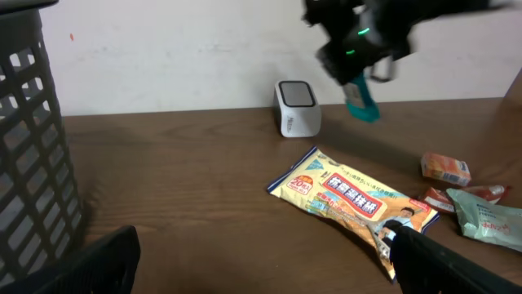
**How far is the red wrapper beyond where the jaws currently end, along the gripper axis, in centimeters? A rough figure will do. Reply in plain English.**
The along-axis distance from the fingertips to the red wrapper works out to 27cm.

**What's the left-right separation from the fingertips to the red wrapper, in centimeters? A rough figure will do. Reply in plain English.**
The side offset from the fingertips to the red wrapper works out to 27cm to the right.

